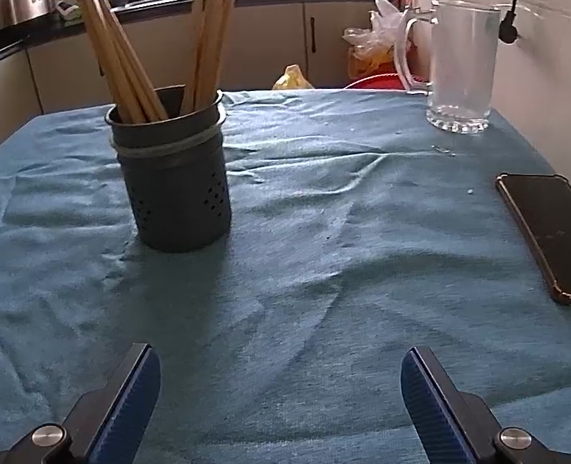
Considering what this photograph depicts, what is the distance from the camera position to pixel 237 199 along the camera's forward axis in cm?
36.0

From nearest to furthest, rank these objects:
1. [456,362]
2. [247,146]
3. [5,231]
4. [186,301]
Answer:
[456,362]
[186,301]
[5,231]
[247,146]

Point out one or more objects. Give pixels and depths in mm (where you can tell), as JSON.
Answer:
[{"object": "black phone", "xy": [565, 238], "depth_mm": 283}, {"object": "glass mug", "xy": [461, 64]}, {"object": "blue tablecloth", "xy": [322, 280], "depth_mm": 277}, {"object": "dark perforated utensil holder", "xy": [176, 176], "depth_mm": 269}]

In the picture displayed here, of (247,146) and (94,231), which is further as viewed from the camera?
(247,146)

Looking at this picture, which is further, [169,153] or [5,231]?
[5,231]

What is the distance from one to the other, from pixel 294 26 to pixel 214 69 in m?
1.23

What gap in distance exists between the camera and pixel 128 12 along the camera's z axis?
131.6 cm

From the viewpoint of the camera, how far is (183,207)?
285 mm

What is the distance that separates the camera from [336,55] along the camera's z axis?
4.665 feet

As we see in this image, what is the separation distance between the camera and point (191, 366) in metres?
0.23

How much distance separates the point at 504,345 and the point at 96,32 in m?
0.34

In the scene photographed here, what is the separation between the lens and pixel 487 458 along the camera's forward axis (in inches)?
2.65

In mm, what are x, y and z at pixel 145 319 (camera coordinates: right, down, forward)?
(-88, 55, 254)

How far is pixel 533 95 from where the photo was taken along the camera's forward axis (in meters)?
0.58

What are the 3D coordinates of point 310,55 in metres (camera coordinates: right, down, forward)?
(0.091, -0.624, 1.424)

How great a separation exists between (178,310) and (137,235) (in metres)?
0.10

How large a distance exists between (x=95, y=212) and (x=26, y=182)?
14.1 centimetres

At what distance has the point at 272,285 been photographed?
27.6 cm
